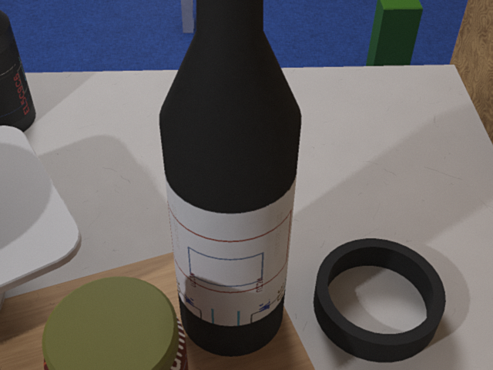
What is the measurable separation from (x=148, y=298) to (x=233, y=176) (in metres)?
0.079

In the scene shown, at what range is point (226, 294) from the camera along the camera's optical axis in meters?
0.391

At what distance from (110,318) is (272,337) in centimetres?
16.1

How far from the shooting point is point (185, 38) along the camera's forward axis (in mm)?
2385

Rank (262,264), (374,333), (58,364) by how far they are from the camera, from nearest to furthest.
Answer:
(58,364) < (262,264) < (374,333)

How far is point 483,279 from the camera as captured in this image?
1.624 feet

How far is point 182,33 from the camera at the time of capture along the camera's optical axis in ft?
7.909

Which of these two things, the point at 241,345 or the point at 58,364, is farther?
the point at 241,345

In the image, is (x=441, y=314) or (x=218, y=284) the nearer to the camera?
(x=218, y=284)

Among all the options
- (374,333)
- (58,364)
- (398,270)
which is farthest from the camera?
(398,270)

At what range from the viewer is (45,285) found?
486 millimetres

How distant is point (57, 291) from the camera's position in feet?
1.577

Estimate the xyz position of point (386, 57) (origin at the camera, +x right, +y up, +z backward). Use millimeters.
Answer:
(472, 430, -2142)

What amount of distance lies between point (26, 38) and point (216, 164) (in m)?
2.280

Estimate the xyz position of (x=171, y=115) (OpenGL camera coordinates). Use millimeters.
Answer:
(-38, 35, -319)

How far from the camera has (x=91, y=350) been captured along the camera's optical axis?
31.1 cm

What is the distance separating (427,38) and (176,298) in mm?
2162

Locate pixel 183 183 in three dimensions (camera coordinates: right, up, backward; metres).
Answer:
(-0.033, 0.001, -0.333)

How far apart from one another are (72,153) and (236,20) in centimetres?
35.0

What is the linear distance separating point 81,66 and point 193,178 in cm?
205.0

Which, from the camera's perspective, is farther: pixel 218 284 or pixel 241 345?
pixel 241 345

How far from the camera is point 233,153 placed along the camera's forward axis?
0.309 meters

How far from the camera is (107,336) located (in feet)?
1.038
